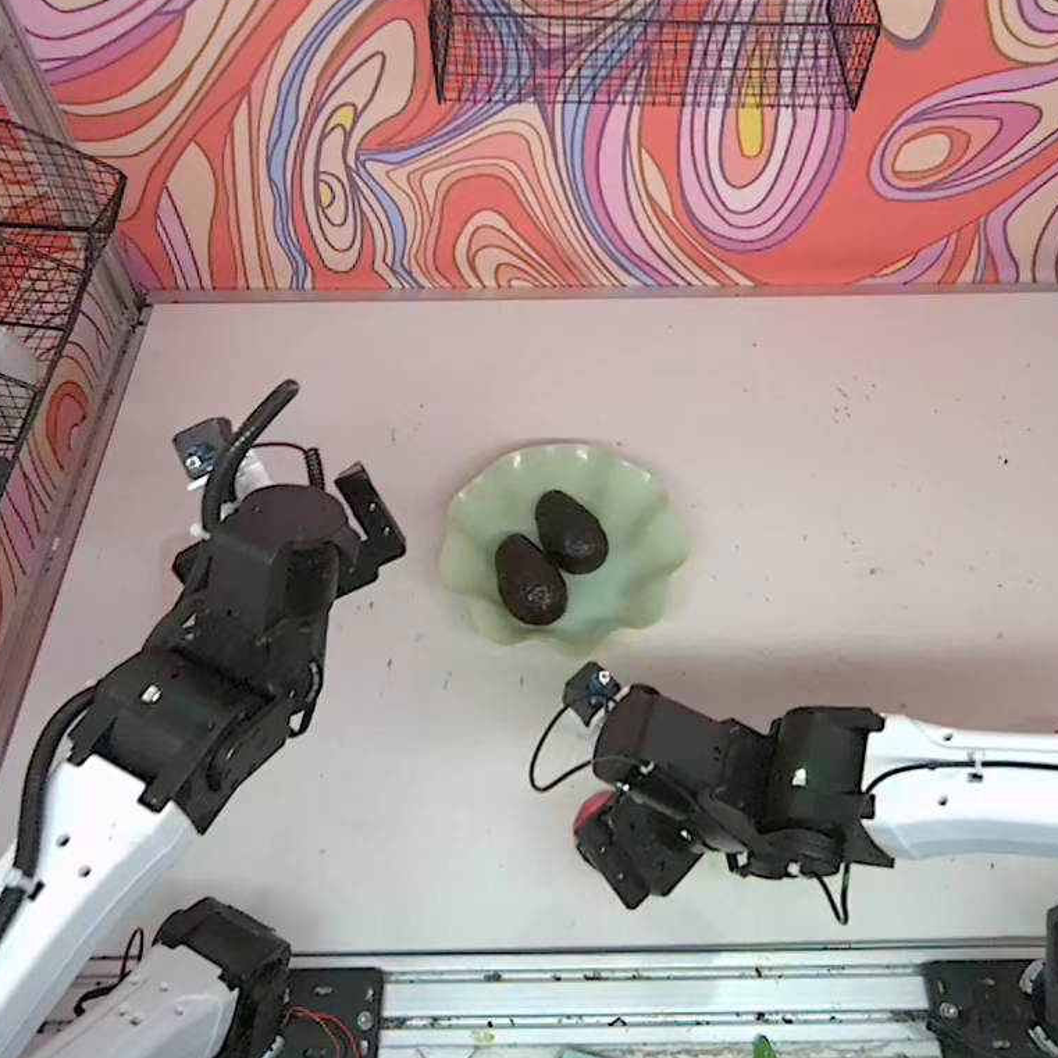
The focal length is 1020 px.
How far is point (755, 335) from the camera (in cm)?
121.4
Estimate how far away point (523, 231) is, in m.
1.211
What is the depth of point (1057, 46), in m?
1.044
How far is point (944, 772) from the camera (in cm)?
52.2
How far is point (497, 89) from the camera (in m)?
1.074
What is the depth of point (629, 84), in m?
1.081
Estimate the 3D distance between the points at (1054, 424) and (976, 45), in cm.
41.4
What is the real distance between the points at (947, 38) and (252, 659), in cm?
89.6
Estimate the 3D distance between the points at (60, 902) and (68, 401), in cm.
79.9
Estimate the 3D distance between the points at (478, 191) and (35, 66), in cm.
46.4
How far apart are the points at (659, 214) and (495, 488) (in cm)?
40.9
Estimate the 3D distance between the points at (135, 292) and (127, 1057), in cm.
89.0
